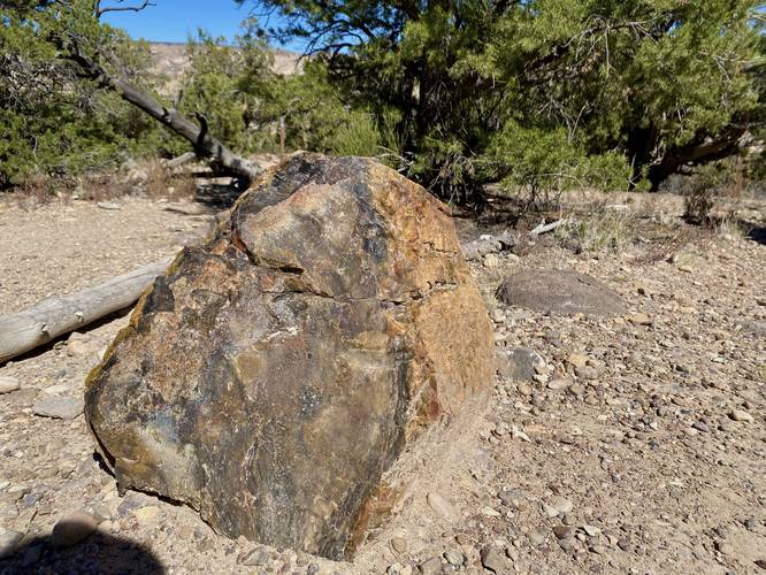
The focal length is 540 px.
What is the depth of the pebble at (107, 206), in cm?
748.8
